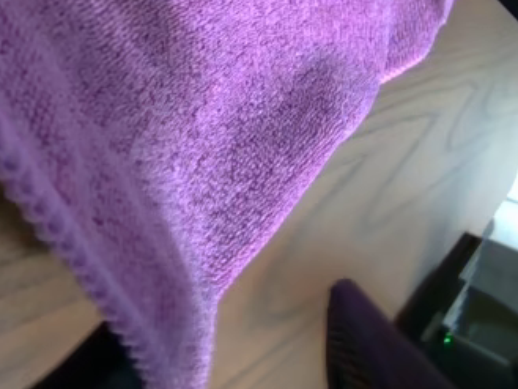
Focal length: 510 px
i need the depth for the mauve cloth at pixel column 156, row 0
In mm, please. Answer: 104 mm.
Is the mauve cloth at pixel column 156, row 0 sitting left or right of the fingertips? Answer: Left.
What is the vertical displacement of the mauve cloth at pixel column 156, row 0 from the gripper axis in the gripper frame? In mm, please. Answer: Up: 48 mm.
